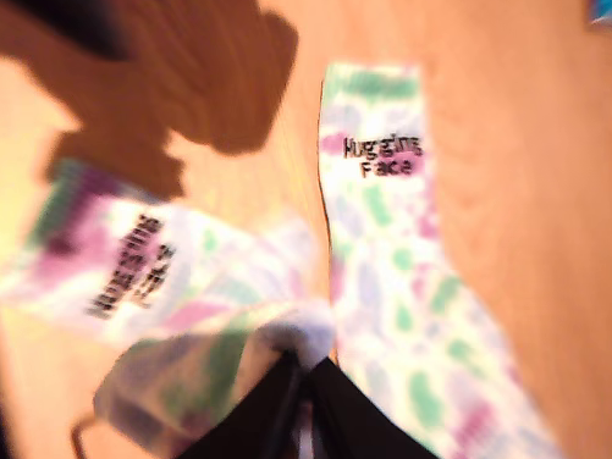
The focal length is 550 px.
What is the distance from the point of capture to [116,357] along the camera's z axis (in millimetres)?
265

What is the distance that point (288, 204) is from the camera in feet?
1.021

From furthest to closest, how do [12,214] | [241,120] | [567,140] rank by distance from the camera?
[567,140] > [241,120] > [12,214]

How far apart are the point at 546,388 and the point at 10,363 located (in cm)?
30.3

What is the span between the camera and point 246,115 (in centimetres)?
31.4

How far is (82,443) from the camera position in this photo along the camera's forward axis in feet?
0.834

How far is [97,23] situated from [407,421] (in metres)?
0.229

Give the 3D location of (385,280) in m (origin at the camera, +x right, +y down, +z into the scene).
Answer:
(0.045, 0.029, 0.316)

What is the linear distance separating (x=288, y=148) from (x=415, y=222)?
0.087 m

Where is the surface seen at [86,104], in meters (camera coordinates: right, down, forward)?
(-0.113, -0.064, 0.287)

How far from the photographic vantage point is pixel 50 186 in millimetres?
273

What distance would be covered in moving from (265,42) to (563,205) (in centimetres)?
22.2

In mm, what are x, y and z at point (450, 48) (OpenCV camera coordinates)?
(94, -118, 368)

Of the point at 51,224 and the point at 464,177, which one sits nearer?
the point at 51,224

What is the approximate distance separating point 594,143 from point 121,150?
0.315m

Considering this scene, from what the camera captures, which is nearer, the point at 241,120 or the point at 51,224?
the point at 51,224

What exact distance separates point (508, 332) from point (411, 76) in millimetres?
171

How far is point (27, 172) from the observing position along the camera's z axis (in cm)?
27.1

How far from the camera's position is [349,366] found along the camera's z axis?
0.292 m

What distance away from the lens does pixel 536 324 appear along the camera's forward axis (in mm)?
351

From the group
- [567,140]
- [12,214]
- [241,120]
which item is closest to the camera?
[12,214]

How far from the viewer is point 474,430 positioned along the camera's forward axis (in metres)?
0.279
